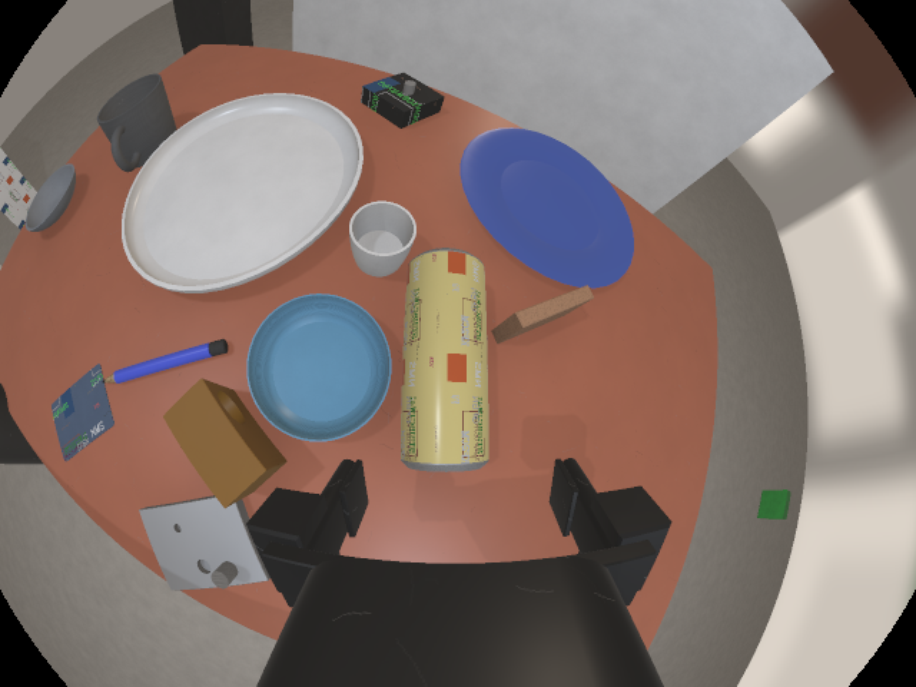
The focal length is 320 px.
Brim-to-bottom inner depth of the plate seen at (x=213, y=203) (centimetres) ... 1.7
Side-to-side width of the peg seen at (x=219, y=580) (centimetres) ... 1.2
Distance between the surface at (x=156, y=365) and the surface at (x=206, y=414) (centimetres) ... 8.6
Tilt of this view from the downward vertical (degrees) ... 22
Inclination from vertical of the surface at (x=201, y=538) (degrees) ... 90
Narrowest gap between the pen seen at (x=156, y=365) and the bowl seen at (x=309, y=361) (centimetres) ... 2.8
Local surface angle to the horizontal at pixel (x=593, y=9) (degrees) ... 90
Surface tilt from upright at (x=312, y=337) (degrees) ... 90
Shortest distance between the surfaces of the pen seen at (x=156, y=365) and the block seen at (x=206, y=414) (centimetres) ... 2.5
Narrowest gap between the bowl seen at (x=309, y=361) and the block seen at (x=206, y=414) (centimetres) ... 1.2
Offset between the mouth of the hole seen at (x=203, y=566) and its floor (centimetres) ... 0.6
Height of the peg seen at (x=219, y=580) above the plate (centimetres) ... 1.9
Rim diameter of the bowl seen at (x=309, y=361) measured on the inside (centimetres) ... 8.9
